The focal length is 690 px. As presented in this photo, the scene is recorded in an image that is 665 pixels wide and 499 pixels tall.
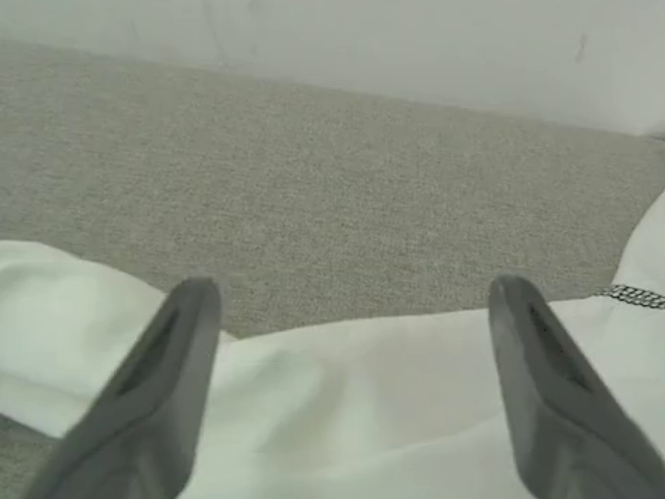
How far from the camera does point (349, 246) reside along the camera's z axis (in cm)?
23.7

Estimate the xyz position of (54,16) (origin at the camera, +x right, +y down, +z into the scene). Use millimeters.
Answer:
(-205, -172, 512)

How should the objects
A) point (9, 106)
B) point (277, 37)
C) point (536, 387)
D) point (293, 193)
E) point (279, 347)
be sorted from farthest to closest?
1. point (277, 37)
2. point (9, 106)
3. point (293, 193)
4. point (279, 347)
5. point (536, 387)

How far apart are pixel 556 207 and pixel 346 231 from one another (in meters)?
0.09

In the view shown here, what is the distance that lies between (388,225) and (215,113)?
112 mm

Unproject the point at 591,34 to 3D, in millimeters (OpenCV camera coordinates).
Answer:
(178, -148, 461)

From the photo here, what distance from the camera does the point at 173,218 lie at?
0.800 feet

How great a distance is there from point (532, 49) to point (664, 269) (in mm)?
287

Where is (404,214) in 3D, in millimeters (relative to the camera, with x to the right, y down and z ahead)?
(26, -13, 255)

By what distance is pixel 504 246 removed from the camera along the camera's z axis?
0.24 meters

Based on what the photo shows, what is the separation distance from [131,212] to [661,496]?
20.9cm

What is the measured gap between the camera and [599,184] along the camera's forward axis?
0.29 metres

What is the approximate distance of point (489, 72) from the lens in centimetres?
49.1

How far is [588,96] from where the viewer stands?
0.49m

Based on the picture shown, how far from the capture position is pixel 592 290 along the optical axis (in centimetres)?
22.6

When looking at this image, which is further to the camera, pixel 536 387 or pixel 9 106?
pixel 9 106

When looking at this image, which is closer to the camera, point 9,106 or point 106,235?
point 106,235

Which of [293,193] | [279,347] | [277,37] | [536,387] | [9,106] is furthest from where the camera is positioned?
[277,37]

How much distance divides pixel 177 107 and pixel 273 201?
0.09 meters

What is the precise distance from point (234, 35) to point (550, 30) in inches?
8.88

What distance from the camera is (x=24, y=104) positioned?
30.8 centimetres

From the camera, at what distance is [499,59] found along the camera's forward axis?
484mm

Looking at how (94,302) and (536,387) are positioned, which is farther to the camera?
(94,302)
